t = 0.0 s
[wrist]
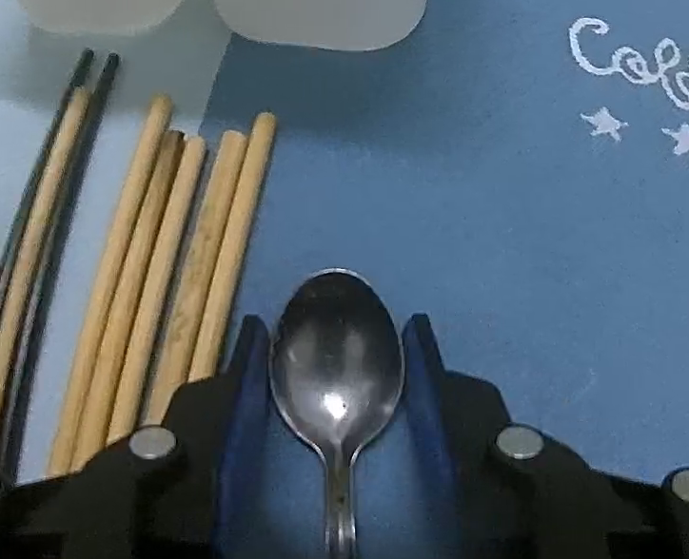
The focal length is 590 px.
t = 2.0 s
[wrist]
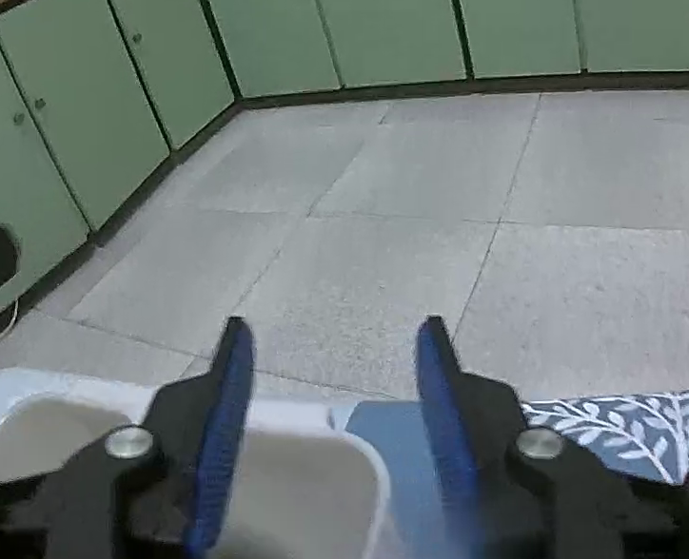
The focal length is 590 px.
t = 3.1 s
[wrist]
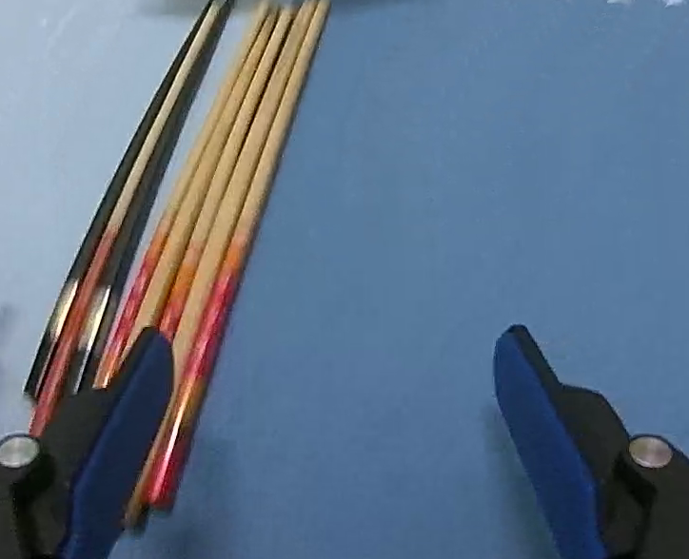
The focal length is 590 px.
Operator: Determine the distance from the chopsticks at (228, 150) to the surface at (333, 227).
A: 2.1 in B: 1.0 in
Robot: A
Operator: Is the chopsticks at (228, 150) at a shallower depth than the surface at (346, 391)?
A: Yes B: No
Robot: B
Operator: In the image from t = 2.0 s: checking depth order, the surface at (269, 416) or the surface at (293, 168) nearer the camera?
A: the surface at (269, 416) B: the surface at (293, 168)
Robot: A
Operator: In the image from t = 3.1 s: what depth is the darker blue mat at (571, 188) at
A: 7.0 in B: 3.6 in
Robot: A
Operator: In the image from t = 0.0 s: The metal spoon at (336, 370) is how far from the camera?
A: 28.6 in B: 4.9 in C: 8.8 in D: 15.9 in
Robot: B
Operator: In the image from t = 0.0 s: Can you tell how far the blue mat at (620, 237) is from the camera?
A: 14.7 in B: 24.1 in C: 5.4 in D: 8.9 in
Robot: C
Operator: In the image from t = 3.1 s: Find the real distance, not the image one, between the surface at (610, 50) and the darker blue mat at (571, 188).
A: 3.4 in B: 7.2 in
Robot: A
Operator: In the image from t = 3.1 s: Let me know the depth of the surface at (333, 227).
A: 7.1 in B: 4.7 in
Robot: A
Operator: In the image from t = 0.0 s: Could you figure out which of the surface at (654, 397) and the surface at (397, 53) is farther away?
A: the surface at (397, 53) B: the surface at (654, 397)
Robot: A
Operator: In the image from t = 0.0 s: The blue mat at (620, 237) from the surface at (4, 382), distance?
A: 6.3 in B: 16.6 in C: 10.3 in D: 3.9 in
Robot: A
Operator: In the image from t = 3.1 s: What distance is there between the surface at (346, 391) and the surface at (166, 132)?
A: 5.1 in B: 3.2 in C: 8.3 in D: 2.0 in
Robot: A
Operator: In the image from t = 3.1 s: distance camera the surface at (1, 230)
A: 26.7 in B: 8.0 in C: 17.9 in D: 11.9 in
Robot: B
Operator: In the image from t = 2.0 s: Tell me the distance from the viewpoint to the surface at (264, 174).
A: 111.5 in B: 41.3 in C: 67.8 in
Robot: C
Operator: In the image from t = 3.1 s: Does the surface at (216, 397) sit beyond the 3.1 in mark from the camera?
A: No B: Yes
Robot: B
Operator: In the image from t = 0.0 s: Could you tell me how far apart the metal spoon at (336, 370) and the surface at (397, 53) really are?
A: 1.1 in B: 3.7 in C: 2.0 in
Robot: B
